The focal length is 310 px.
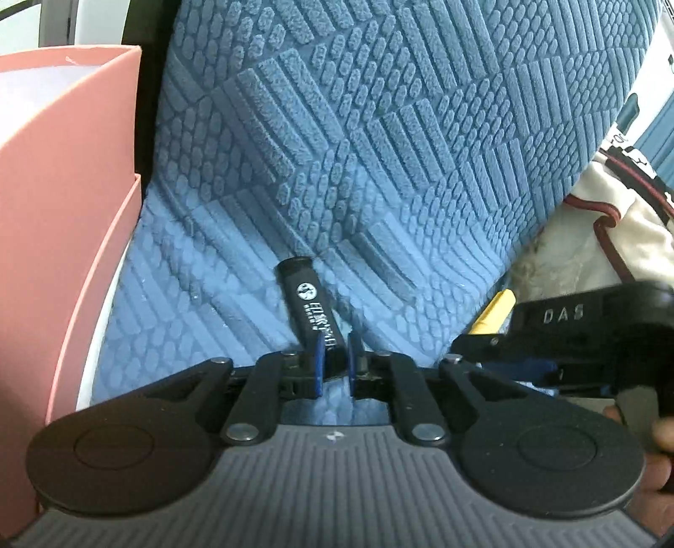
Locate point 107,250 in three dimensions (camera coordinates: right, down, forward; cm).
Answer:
(-12.0, -0.9, 13.3)

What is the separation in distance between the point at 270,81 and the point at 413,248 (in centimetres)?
15.7

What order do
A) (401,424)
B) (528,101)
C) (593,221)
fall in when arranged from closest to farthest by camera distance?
(401,424)
(528,101)
(593,221)

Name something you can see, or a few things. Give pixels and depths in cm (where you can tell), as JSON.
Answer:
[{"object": "pink box", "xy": [55, 190]}, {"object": "cream cloth", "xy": [611, 236], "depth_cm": 21.9}, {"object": "black stick", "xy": [310, 302], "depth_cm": 18.4}, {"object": "blue textured cushion", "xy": [379, 148], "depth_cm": 20.0}]

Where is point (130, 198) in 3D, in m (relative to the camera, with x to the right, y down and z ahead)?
(-0.122, -0.041, 0.154)

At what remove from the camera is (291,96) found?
6.39 inches

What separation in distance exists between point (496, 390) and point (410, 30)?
185mm

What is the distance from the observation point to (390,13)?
13.5 centimetres

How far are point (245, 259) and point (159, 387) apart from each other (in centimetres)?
13.1

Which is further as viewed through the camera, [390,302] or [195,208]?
[390,302]

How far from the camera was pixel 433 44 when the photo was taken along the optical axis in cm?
15.3

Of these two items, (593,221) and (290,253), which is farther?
(593,221)

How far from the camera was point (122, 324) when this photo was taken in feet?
0.458

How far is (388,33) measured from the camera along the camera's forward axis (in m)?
0.144

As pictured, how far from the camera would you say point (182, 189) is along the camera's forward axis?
0.179 meters

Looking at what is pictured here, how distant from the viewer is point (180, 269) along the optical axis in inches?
6.89

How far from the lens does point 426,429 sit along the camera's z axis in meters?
0.062

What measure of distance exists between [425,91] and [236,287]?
0.170 m
